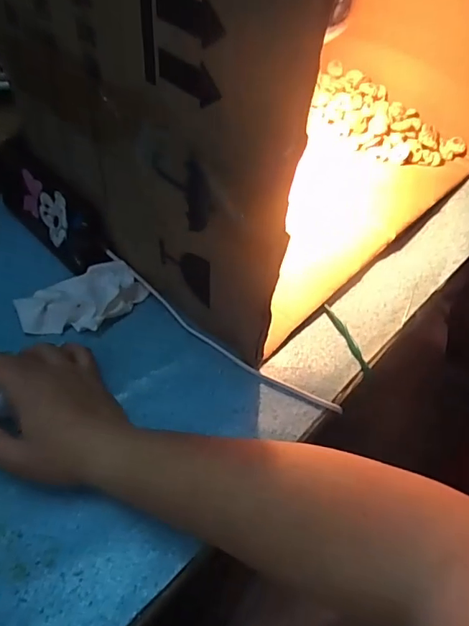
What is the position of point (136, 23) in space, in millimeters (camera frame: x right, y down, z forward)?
(-53, -157, 271)

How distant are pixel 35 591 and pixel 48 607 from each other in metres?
0.01

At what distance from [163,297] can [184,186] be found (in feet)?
0.47

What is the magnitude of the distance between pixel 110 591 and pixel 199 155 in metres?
0.28

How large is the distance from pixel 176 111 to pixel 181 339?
205mm

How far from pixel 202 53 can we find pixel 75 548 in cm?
31.8

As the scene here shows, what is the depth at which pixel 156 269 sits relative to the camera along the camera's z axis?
1.422 feet

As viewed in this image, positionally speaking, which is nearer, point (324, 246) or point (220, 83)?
point (220, 83)

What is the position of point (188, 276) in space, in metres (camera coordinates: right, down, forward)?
(-0.038, -0.030, 0.398)

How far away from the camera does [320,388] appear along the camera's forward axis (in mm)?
413

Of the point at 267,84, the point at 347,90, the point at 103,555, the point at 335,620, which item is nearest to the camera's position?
the point at 267,84

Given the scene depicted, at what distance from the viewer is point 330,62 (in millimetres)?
675

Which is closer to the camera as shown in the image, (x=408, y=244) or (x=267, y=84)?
(x=267, y=84)

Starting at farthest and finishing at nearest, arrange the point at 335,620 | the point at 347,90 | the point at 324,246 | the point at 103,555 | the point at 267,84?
the point at 347,90 > the point at 324,246 > the point at 335,620 > the point at 103,555 > the point at 267,84

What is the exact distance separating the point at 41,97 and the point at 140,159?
0.13m

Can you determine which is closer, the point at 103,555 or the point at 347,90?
the point at 103,555

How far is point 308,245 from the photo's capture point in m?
0.59

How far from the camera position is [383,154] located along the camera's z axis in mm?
598

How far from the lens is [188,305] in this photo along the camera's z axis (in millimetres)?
426

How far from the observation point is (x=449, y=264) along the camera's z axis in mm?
514

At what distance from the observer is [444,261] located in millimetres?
515

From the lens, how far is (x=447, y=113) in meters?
0.62

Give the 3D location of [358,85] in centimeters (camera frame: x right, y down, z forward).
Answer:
(15.9, -29.1, 64.3)
